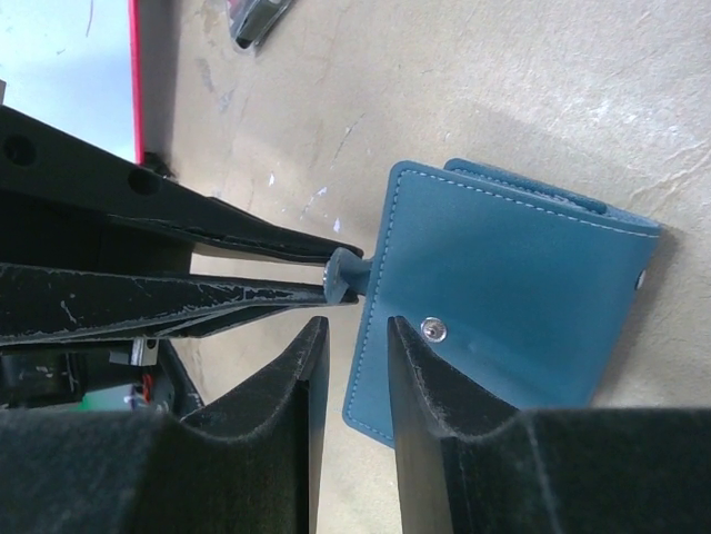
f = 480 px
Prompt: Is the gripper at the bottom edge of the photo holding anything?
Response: No, its dark fingers are apart and don't appear to be gripping anything, though they are over the blue stitched item.

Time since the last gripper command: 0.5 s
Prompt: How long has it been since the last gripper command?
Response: 0.5 s

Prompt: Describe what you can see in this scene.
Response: A folded blue item with stitched edges and a metal snap, like a wallet or card holder, is on a scuffed beige surface. Dark gripper fingers reach in from the bottom, and another black gripper-like arm comes in from the left. Part of a white panel with a red edge shows at the top left, near a small dark object at the top.

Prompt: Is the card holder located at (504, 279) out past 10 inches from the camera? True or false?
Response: false

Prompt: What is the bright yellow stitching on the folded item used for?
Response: The stitching along the item's edges is light blue or whitish, not bright yellow.

